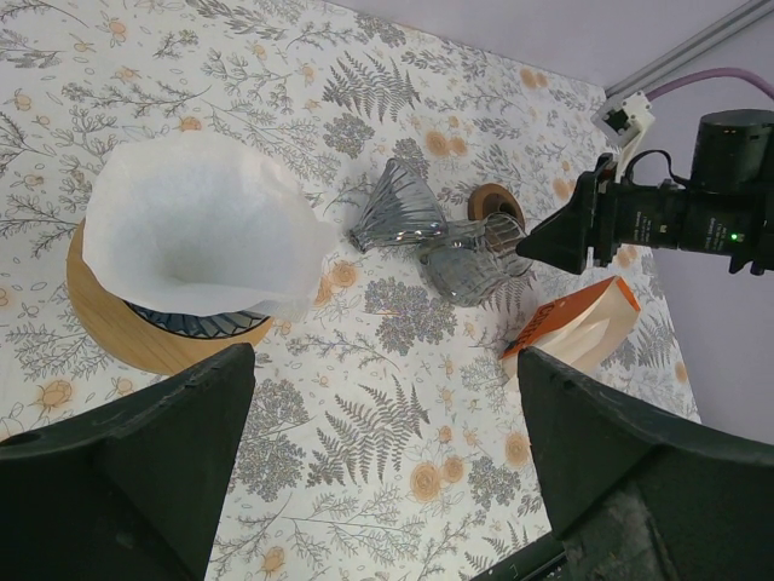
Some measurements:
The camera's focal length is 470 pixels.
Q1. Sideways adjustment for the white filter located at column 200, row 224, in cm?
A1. Approximately 10.2 centimetres left.

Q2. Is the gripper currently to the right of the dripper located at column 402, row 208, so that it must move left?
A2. No

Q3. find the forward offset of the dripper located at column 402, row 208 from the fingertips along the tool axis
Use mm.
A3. 303 millimetres forward.

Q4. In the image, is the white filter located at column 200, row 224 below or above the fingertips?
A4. The white filter located at column 200, row 224 appears above the fingertips in the image.

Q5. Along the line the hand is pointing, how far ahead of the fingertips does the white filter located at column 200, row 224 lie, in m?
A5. About 0.114 metres, forward only.

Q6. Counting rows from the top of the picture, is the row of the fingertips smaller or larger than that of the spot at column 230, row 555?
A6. The row number is smaller for the fingertips.

